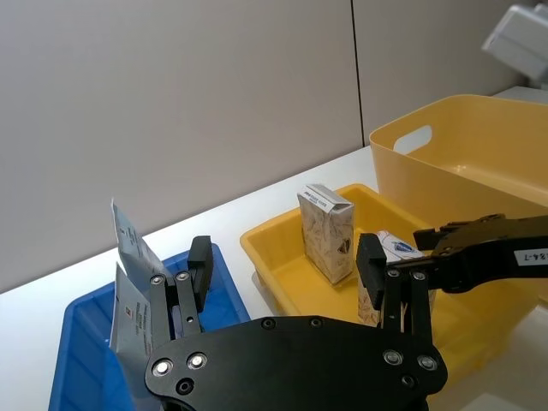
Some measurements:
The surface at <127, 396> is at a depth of 14.1 in.
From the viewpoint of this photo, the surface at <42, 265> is 20.6 in away.
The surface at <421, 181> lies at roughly 15.9 in from the camera.
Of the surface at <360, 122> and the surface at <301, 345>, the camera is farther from the surface at <360, 122>.
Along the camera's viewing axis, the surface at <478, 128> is 19.9 in out.
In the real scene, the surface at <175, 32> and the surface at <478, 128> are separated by 18.3 in, point to point.
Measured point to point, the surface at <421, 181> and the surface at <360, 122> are 13.0 in apart.
